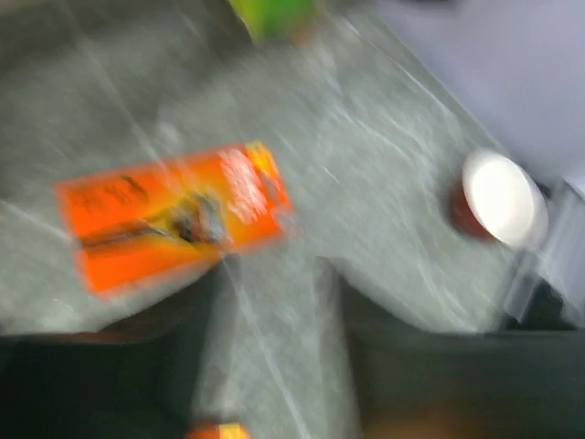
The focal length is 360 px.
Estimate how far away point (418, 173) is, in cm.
47.9
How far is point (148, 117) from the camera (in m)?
0.366
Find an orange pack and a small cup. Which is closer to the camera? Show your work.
Orange pack: pixel (157, 217), depth ≈ 32.3 cm
Small cup: pixel (496, 203), depth ≈ 44.2 cm
Depths: 32.3 < 44.2
Closer: orange pack
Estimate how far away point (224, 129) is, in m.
0.393
